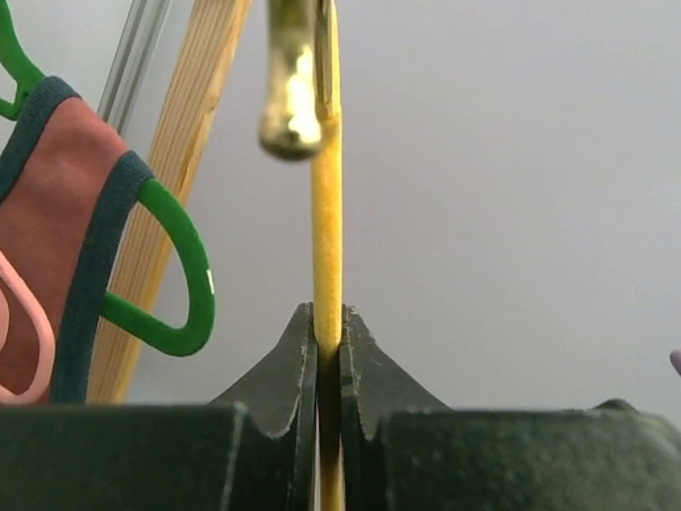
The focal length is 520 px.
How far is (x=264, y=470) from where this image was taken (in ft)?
0.137

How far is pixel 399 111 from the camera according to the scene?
61.1 centimetres

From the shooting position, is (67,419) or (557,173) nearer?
(67,419)

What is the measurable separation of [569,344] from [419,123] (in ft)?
1.033

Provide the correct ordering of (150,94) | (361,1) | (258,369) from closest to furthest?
(258,369)
(361,1)
(150,94)

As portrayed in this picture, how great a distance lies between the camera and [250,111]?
0.653 m

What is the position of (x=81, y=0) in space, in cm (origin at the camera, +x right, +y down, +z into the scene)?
(-29.5, -29.0, 57.8)

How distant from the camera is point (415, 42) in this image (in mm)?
598

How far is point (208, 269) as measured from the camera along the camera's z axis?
0.697 ft

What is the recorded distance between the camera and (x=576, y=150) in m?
0.572

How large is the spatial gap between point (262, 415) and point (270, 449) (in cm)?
3.0

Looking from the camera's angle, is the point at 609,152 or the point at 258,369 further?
the point at 609,152

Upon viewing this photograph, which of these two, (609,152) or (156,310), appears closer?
(609,152)

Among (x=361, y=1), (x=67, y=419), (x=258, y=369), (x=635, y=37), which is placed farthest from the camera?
(x=361, y=1)

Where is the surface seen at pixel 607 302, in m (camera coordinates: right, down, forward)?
(0.306, 0.054, 0.584)

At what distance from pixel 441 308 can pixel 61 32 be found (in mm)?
545

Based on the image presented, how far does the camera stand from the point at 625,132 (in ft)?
1.834

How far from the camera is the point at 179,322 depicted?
2.356ft

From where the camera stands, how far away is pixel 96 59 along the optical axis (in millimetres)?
640

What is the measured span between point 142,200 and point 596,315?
0.539 m

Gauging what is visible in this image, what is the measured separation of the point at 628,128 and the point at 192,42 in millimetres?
460

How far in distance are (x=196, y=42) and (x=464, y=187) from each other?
0.335m

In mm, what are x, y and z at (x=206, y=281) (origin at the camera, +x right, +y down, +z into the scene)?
(-55, 11, 211)
